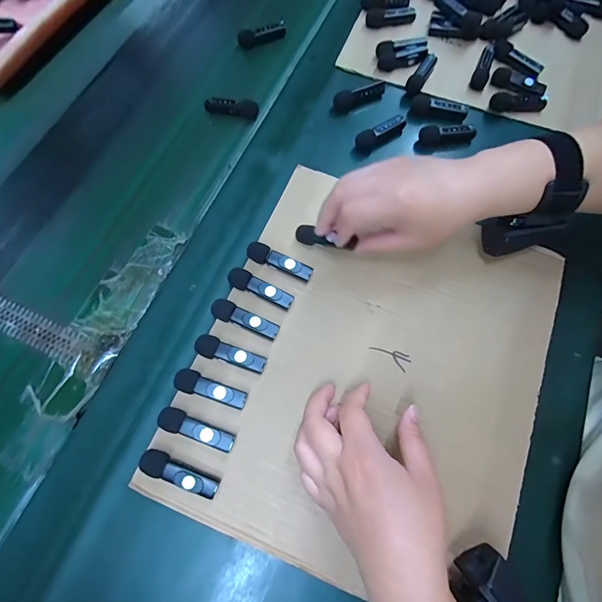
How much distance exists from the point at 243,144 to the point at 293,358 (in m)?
0.26

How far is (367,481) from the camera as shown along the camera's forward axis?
9.55 inches

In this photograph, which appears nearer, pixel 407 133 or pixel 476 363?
pixel 476 363

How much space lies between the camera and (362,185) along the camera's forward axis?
0.30 metres

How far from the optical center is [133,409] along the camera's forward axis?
1.047ft

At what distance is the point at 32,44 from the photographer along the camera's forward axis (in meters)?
0.47

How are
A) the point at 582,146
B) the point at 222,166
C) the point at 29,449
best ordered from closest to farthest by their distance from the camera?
1. the point at 582,146
2. the point at 29,449
3. the point at 222,166

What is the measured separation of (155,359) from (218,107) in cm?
30.9

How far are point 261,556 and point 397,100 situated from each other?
503 millimetres

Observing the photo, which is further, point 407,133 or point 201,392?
point 407,133

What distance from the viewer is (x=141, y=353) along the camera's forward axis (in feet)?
1.11

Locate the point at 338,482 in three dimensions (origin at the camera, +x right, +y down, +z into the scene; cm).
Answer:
(2.7, 13.1, 26.1)

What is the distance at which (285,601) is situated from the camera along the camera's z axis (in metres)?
0.28

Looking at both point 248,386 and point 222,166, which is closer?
point 248,386

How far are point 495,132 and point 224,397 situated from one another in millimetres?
423

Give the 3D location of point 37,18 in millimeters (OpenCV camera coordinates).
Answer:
(-340, -365, 468)

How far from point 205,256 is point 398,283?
0.19 m

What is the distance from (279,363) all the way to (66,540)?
217 millimetres

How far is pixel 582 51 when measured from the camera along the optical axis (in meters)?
0.48

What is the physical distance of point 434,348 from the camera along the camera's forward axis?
0.34 metres

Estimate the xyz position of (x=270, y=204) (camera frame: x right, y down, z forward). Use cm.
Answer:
(-3.2, -10.0, 37.8)

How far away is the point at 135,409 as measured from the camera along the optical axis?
319mm

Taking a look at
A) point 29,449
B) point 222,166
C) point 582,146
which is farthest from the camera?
point 222,166
